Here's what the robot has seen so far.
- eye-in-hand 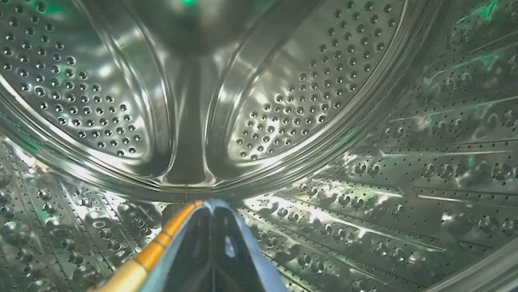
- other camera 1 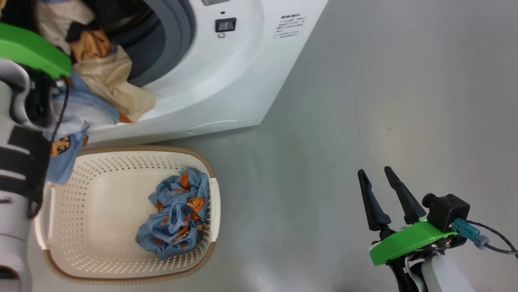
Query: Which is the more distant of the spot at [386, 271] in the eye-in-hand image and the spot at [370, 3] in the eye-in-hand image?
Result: The spot at [370, 3] in the eye-in-hand image
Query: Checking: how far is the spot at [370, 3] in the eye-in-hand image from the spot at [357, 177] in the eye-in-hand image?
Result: 0.190 meters
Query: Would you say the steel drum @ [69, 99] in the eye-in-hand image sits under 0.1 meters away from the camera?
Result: No
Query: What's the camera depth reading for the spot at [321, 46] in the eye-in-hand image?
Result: 0.361 meters
